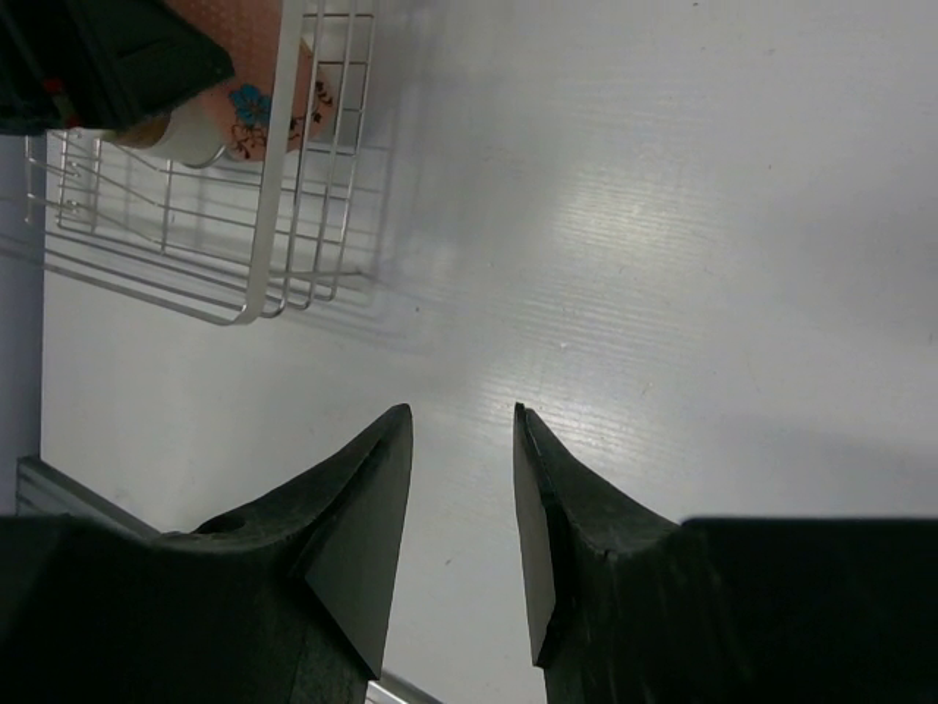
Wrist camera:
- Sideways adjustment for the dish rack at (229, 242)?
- Probably 8.2 inches to the left.
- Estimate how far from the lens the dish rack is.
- Close to 19.1 inches.
